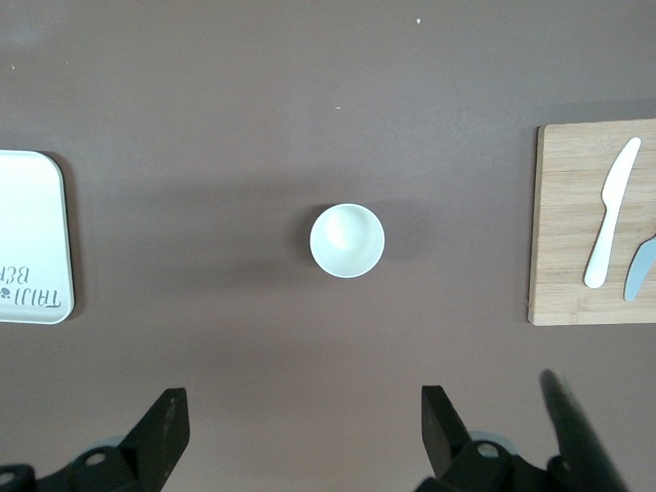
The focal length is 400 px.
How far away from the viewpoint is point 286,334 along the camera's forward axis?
0.513m

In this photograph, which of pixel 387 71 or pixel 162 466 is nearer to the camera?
pixel 162 466

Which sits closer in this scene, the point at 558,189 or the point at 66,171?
the point at 558,189

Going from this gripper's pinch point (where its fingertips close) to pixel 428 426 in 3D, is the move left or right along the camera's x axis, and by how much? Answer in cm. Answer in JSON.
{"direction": "right", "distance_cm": 4.5}

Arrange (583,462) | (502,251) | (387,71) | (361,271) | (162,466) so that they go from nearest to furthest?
(583,462)
(162,466)
(361,271)
(387,71)
(502,251)

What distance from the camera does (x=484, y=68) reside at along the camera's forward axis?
0.439 meters

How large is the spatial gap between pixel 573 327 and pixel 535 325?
0.171 feet

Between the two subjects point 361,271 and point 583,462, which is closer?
point 583,462

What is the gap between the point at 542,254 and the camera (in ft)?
1.531

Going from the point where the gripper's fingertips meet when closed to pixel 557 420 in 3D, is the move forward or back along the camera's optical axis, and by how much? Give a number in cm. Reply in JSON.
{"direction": "forward", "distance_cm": 8.8}

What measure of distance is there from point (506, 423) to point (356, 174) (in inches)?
15.13

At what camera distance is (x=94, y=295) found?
51.4 cm

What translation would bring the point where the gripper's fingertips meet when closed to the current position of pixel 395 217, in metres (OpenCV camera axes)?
(0.088, -0.096, 0.314)

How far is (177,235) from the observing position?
0.493 m

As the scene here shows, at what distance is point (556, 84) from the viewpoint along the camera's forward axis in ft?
1.440

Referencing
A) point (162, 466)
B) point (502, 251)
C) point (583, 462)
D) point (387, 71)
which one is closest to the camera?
point (583, 462)

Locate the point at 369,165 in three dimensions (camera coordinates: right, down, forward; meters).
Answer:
(0.046, -0.096, 0.467)

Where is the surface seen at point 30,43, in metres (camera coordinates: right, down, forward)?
(-0.346, -0.235, 0.454)

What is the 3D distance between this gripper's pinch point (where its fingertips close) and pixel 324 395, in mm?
389

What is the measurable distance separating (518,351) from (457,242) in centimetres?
16.4

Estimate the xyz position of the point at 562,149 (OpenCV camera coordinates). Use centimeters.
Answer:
(26.0, -11.1, 44.1)

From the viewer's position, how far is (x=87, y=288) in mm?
512

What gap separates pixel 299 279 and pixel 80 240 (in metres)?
0.283

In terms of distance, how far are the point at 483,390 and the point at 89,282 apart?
1.743 ft

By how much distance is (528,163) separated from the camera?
457 millimetres

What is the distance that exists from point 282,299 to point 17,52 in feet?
1.385

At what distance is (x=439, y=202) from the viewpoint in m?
0.471
